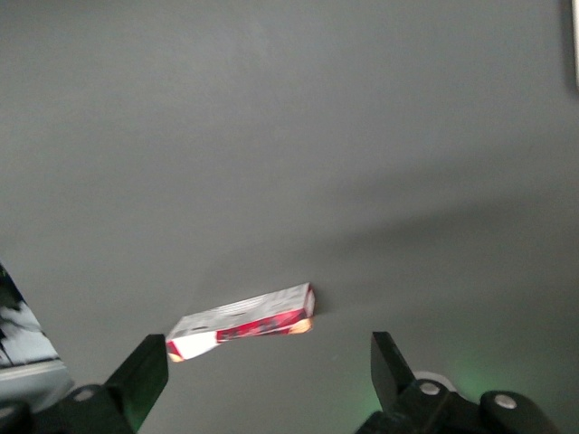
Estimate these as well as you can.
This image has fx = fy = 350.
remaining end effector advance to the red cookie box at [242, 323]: 34.0 centimeters
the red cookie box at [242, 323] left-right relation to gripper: Left
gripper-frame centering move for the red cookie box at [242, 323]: Left 5.9 centimeters and down 15.8 centimeters
